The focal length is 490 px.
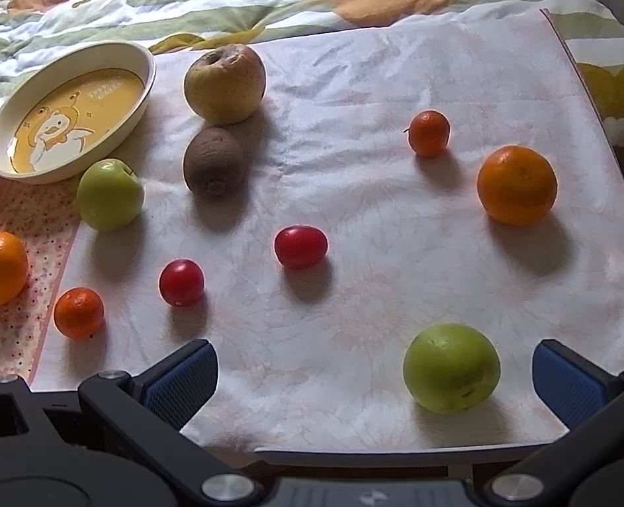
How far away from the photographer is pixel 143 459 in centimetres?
7.0

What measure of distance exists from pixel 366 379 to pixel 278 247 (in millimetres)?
106

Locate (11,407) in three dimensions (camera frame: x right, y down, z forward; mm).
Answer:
(-60, 31, 81)

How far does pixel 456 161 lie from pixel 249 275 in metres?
0.189

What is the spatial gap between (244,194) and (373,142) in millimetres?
116

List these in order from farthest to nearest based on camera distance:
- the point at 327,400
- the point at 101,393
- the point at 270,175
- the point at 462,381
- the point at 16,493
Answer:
the point at 270,175 > the point at 327,400 > the point at 462,381 > the point at 101,393 > the point at 16,493

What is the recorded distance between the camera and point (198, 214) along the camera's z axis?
387 millimetres

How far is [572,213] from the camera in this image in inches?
13.38

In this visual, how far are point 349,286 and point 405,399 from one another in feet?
0.289

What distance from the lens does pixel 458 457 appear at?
0.818 ft

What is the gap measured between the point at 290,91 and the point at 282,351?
258 mm

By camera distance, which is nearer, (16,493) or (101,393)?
(16,493)

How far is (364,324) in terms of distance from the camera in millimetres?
320

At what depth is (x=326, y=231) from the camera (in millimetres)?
364

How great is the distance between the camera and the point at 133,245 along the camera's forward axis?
37.8cm

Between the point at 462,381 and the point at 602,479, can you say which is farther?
the point at 462,381

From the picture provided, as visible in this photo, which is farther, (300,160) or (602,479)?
(300,160)

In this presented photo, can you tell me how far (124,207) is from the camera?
1.201 feet

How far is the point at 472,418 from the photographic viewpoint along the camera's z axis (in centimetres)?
27.4

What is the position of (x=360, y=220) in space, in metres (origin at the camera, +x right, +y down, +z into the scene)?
(0.036, -0.025, 0.365)

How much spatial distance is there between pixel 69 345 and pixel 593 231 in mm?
404

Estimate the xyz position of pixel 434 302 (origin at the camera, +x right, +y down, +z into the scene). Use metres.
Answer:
(0.081, 0.033, 0.321)

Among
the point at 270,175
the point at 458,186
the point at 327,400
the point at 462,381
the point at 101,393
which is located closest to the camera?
the point at 101,393
